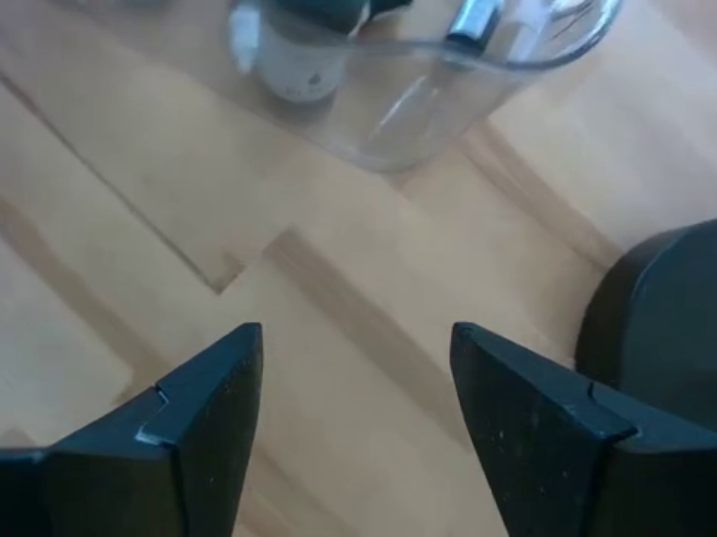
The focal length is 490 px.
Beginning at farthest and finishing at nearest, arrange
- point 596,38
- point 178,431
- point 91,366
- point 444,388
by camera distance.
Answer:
point 444,388 > point 91,366 > point 596,38 > point 178,431

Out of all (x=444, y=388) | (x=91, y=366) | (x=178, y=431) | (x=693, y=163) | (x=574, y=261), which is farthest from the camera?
(x=693, y=163)

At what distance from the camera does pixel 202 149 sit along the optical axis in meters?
0.206

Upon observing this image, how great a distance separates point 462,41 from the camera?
221mm

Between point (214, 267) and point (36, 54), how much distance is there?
0.120 meters

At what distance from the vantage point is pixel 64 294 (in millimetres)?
186

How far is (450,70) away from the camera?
237 millimetres

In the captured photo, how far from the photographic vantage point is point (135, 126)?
201mm

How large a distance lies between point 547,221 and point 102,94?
20.8 centimetres

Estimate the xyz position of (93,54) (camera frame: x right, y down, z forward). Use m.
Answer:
(-0.115, -0.093, 0.202)

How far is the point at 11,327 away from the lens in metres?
0.180

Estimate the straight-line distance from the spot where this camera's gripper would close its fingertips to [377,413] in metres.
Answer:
0.104

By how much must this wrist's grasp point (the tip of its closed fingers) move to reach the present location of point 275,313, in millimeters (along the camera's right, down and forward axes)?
(-37, 1, 92)

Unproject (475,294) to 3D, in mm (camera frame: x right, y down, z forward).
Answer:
(52, 12, 222)

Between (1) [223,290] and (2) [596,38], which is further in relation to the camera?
(1) [223,290]

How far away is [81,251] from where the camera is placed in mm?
189

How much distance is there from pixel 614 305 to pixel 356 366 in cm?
11.3

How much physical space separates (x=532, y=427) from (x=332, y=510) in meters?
0.142

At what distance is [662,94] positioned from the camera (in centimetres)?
26.0

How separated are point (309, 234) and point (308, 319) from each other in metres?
0.037

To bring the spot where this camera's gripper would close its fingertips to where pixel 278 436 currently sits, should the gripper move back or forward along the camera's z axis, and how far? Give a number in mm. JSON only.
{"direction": "forward", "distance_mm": 85}

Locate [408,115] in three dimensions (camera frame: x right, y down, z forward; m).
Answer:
(0.023, -0.071, 0.228)

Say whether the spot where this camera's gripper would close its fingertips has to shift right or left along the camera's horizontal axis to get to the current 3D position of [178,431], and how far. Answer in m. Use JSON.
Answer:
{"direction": "left", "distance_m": 0.025}

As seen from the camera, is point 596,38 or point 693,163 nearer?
point 596,38

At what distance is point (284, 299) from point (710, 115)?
0.240m

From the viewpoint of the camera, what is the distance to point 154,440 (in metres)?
0.057

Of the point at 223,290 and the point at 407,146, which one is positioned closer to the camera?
the point at 223,290
